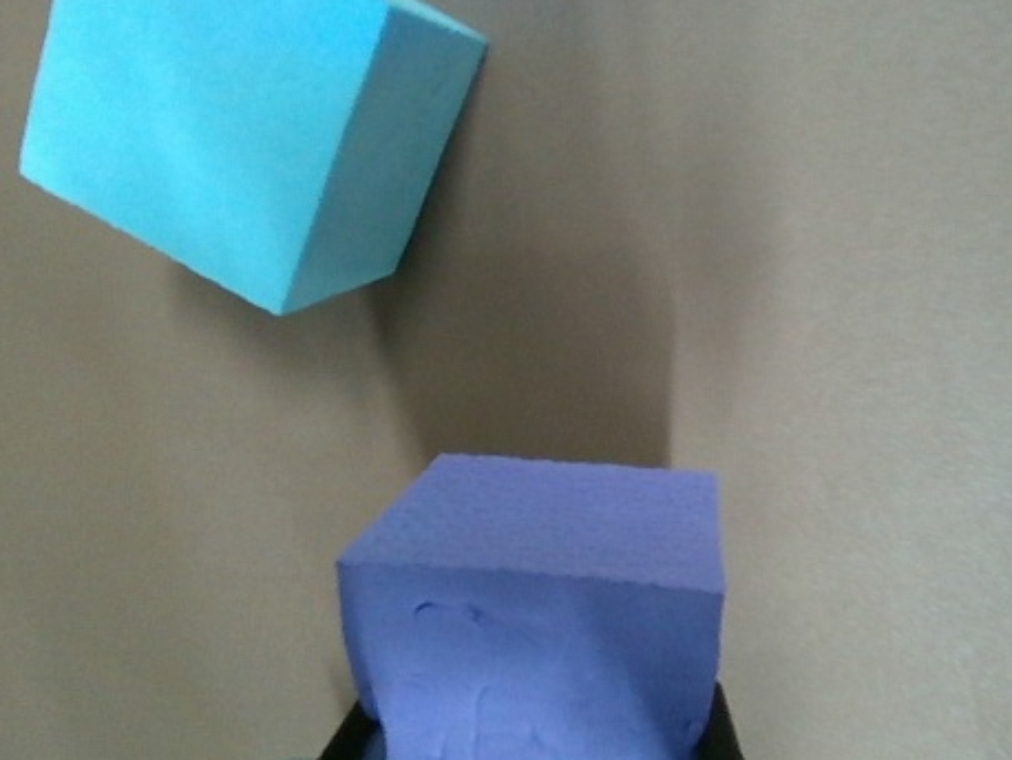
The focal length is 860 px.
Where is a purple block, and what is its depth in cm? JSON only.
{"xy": [531, 604], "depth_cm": 12.6}
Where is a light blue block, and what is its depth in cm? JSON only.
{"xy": [246, 102], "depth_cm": 15.1}
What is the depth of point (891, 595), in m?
0.224
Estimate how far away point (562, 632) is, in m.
0.127
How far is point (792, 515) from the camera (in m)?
0.222
